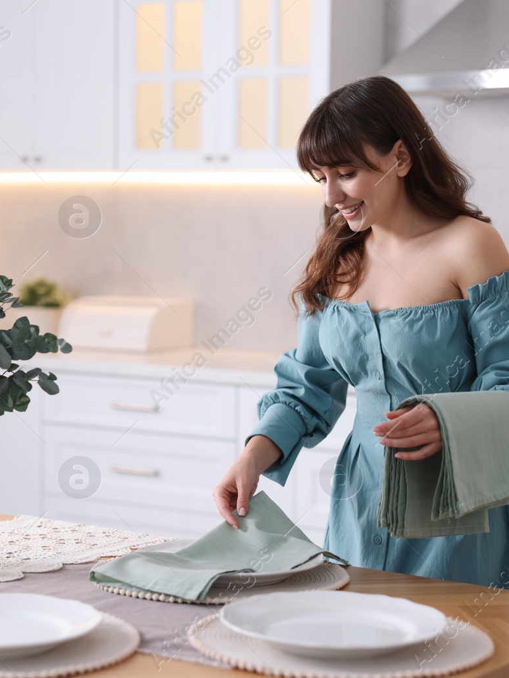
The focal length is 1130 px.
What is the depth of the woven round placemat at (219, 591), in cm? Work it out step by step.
Edge pixels: (106, 591), (344, 568)
Actual span ≈ 27.7 cm
Span in pixels = √((344 − 106)² + (591 − 568)²) = 239 px
Depth = focal length × actual span / span in pixels = 1130 × 27.7 / 239 = 131.0 cm
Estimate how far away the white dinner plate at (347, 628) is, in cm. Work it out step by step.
Edge pixels: (220, 621), (446, 621)
Actual span ≈ 22.5 cm
Span in pixels = 446 − 220 = 226 px
Depth = focal length × actual span / span in pixels = 1130 × 22.5 / 226 = 112.5 cm
